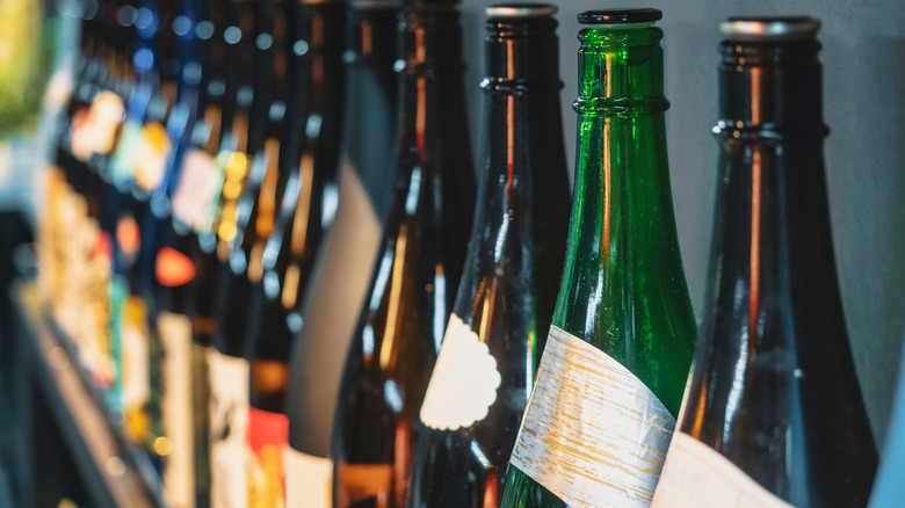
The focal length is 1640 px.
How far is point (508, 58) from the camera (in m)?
0.731
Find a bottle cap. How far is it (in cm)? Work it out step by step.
Position in the image: (769, 28)
Opposite edges: (719, 28), (819, 27)
Size in the image = sqrt((819 - 719)^2 + (28 - 27)^2) = 100 px
Real size: about 3.5 cm
Distance from the camera = focal length * real size / size in the image = 1640 * 3.5 / 100 = 57.4 cm
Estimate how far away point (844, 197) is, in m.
0.689
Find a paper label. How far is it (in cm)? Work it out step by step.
Position in the image: (461, 381)
Opposite edges: (450, 429), (470, 327)
Size in the image = sqrt((470 - 450)^2 + (429 - 327)^2) = 104 px
Real size: about 5.1 cm
Distance from the camera = focal length * real size / size in the image = 1640 * 5.1 / 104 = 80.4 cm
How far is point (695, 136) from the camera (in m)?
0.782
